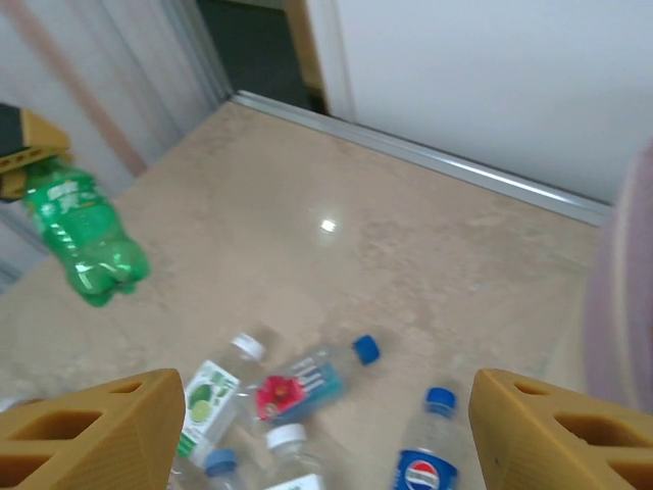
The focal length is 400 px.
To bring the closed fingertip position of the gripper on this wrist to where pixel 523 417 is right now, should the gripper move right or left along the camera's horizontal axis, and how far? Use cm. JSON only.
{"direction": "right", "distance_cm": 3.4}

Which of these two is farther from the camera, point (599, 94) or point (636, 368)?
point (599, 94)

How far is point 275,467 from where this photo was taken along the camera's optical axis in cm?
42.5

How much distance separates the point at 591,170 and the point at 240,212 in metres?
0.53

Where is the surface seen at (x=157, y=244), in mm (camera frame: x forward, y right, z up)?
(653, -271, -3)

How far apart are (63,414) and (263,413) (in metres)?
0.36

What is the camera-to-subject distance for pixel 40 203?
1.046ft

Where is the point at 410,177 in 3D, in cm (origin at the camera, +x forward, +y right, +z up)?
(63.0, 13.6, 10.2)

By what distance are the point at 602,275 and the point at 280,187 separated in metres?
0.54

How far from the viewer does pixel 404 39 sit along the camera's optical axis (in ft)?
2.01

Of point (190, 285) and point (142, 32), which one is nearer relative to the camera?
point (190, 285)

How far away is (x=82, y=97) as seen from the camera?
0.69 meters

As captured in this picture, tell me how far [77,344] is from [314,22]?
0.64 m

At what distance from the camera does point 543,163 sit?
2.034 ft

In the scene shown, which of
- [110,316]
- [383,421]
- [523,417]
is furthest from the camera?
[110,316]

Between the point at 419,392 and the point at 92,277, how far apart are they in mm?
344

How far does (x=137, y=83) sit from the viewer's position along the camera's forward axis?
758 mm

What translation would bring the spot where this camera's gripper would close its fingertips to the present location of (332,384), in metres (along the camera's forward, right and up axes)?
(0.333, 0.008, -0.117)

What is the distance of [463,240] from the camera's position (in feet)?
1.78

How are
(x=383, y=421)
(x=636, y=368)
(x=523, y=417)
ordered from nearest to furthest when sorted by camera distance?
1. (x=523, y=417)
2. (x=636, y=368)
3. (x=383, y=421)

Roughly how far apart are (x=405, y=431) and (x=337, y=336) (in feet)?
0.44

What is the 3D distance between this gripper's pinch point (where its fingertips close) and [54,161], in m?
0.36

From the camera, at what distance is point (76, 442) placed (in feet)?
0.20

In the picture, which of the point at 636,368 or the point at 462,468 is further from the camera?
the point at 462,468

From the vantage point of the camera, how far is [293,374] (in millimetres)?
421

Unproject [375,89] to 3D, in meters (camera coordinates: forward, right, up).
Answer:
(0.729, 0.094, 0.278)

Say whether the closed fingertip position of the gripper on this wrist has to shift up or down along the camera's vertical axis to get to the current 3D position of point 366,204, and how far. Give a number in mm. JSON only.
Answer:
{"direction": "up", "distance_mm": 91}
